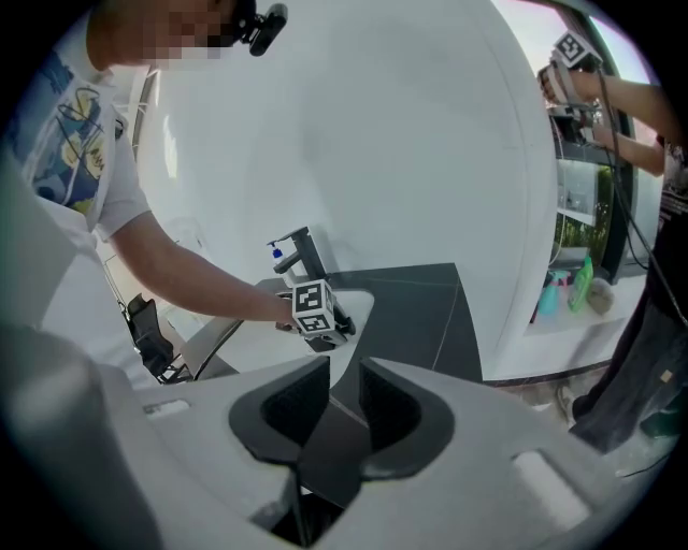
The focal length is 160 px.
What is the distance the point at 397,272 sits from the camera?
42.6 cm

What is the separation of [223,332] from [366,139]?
0.675 metres

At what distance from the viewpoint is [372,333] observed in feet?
0.904

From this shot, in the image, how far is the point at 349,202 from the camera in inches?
16.35

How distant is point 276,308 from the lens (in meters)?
0.294

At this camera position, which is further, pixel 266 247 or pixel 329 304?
pixel 266 247

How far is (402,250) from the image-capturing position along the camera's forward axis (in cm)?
42.6

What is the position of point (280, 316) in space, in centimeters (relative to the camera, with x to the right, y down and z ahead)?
(-12.6, 8.0, 30.2)

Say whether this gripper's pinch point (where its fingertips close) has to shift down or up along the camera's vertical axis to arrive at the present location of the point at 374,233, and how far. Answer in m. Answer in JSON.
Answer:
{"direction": "up", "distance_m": 0.168}

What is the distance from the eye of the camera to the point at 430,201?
0.338 m

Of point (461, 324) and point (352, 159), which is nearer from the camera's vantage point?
point (461, 324)

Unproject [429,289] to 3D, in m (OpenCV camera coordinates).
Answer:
(0.183, 0.030, 0.324)

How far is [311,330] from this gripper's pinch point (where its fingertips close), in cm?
22.5

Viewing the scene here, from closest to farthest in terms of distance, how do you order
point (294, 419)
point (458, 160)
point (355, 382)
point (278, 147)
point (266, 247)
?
point (294, 419) → point (355, 382) → point (458, 160) → point (278, 147) → point (266, 247)

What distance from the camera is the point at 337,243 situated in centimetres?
49.4

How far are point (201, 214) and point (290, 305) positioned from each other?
2.912 ft

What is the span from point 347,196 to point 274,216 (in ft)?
0.929

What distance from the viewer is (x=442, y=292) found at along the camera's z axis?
0.984 feet

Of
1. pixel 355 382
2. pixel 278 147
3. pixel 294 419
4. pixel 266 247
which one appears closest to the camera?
pixel 294 419

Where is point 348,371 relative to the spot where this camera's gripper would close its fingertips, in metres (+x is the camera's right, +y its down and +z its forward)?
(0.014, 0.091, 0.117)

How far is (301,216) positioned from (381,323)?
399 millimetres

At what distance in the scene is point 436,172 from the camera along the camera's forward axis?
0.300 m

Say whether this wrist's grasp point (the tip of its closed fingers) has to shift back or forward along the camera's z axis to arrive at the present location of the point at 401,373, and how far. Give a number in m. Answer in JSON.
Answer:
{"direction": "back", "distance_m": 0.029}

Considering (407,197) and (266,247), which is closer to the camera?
(407,197)

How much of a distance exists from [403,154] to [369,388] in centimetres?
42.7

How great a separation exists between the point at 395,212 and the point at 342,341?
1.171 feet

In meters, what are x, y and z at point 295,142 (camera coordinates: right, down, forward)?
(-0.139, -0.378, 0.374)
